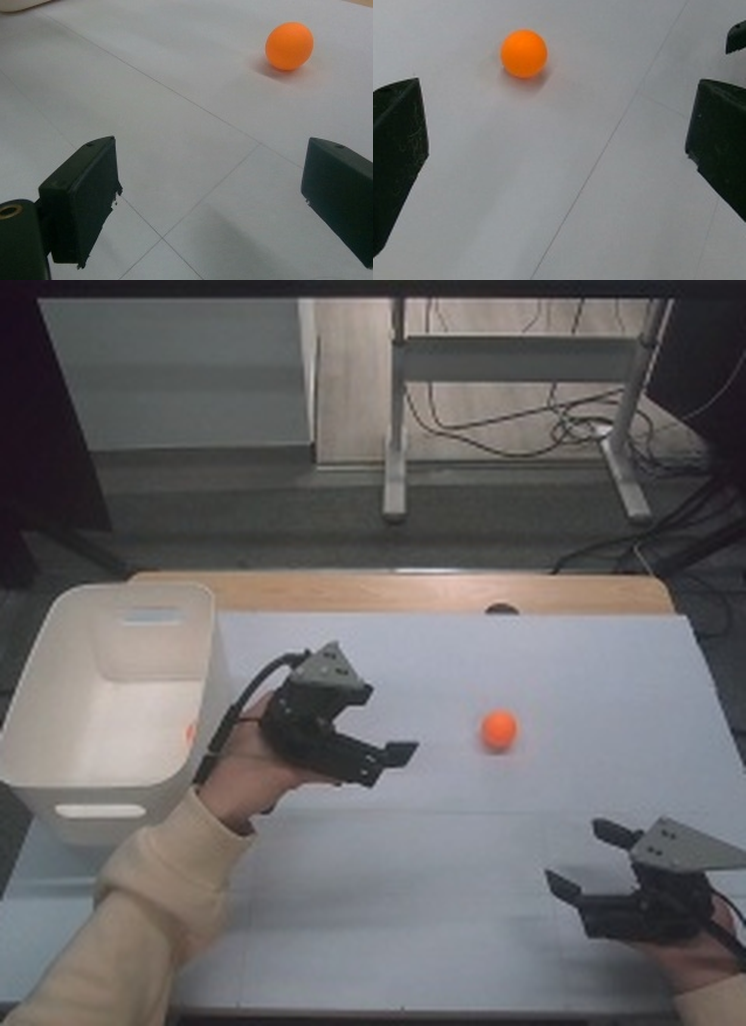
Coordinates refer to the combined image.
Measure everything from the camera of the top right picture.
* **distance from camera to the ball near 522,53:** 26.8 cm
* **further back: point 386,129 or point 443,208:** Point 443,208
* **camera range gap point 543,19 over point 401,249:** 13.4 cm
